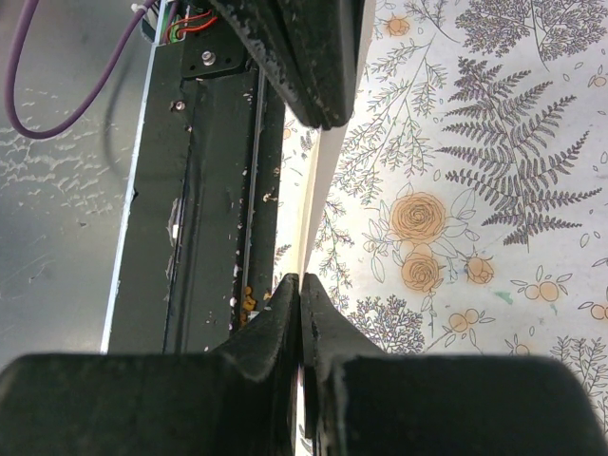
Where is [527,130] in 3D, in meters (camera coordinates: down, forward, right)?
(-0.071, 0.298, 0.163)

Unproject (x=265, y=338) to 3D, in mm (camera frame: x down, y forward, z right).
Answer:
(23, 87, -8)

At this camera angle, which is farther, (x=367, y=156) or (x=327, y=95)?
(x=367, y=156)

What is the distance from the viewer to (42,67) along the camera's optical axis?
499 mm

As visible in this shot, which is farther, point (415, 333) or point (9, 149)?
point (9, 149)

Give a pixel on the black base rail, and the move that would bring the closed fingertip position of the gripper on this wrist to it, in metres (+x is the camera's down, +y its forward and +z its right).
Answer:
(200, 190), offset (-0.054, 0.227, -0.093)

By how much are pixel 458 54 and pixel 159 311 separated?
1.076ft

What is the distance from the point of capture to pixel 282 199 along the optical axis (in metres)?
0.347

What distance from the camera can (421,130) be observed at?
1.064ft

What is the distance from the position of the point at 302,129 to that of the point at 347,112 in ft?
0.866

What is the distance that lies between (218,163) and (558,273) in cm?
28.2

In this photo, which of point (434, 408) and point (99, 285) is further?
point (99, 285)

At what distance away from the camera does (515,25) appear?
1.059 ft

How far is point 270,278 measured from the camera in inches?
13.32

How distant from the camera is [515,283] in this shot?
10.79 inches

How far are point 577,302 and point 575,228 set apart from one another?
0.049 metres

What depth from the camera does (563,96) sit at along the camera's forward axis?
296mm

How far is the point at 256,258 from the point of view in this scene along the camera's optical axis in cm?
34.7
